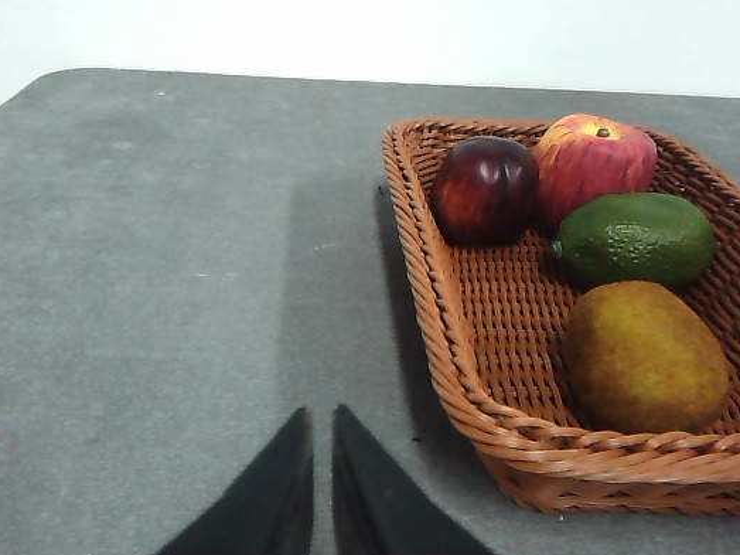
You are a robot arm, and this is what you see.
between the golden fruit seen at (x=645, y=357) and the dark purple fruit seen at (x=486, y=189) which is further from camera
The dark purple fruit is more distant.

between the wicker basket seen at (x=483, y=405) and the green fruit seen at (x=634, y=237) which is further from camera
The green fruit is more distant.

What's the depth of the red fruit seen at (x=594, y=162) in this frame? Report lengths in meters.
I'd estimate 0.365 m.

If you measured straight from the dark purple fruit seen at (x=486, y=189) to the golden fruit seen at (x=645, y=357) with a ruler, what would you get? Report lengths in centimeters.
approx 14.5 cm

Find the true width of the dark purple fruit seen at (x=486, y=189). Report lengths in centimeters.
I'd put it at 6.0 cm.

